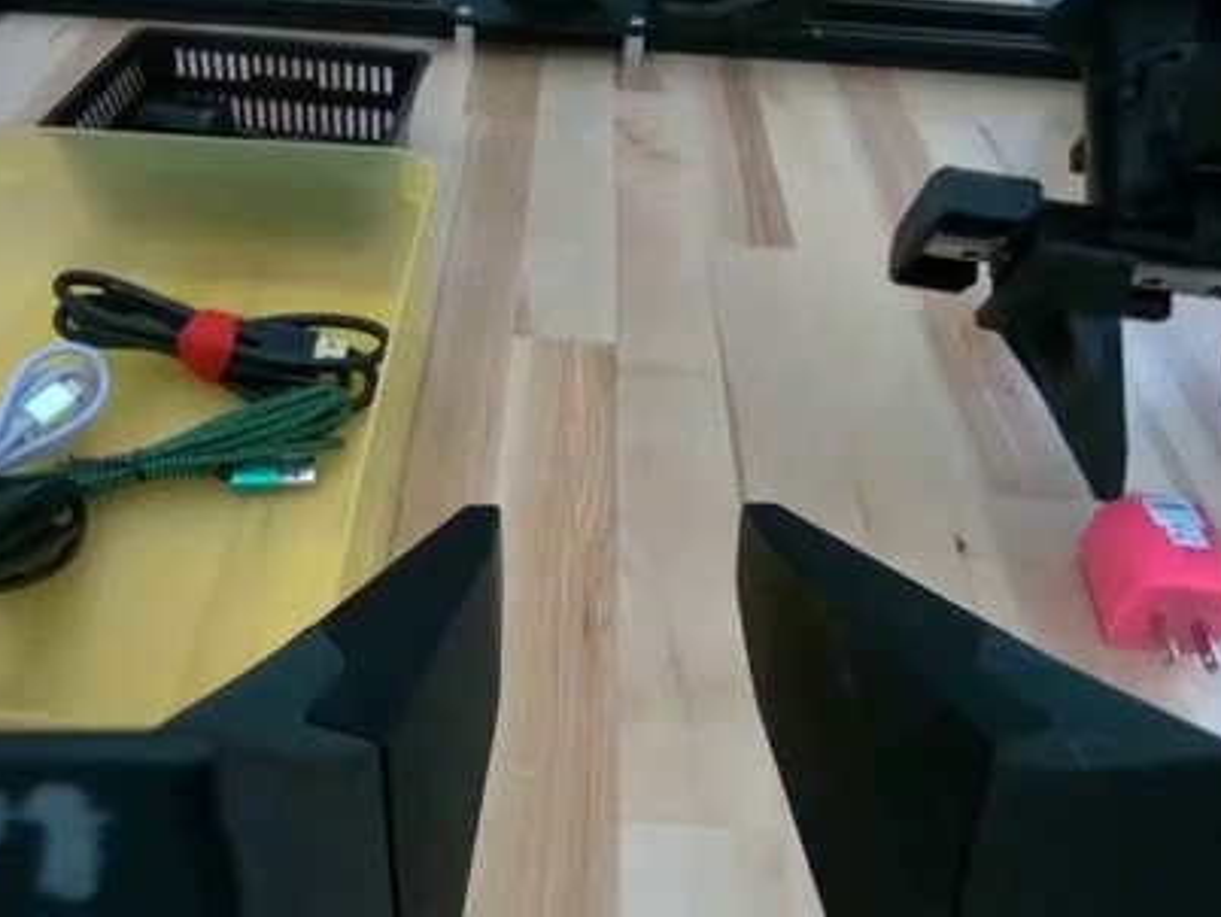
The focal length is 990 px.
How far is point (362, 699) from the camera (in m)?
0.064
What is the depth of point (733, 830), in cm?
26.8
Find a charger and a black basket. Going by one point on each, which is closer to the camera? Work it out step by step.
Charger: pixel (1164, 584), depth ~ 29.7 cm
Black basket: pixel (186, 83), depth ~ 49.6 cm
Comparison: 29.7 < 49.6
Closer to the camera: charger
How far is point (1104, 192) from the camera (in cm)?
33.0
